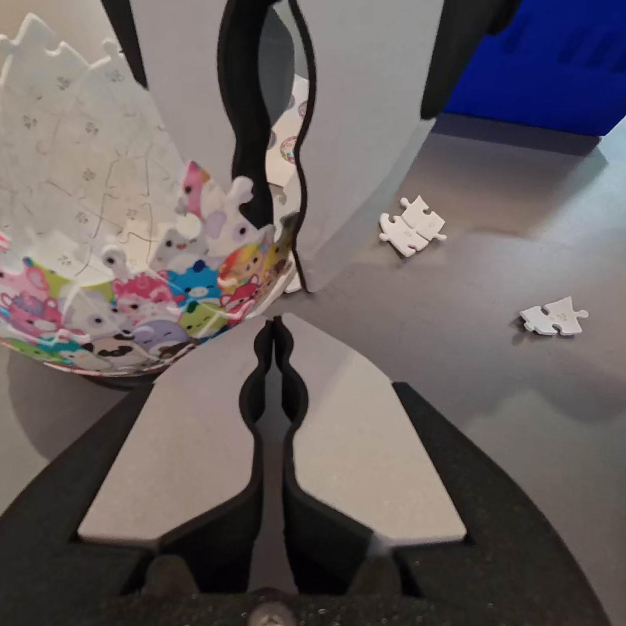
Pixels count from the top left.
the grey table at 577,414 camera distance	21.6 centimetres
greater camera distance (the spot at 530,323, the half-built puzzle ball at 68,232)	the spot at 530,323
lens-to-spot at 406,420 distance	8.5 centimetres
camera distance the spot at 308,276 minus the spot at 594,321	-14.4 centimetres
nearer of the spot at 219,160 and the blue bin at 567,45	the spot at 219,160
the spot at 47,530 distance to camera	5.7 centimetres
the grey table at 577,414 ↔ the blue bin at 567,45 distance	28.3 centimetres
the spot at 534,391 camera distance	21.9 centimetres
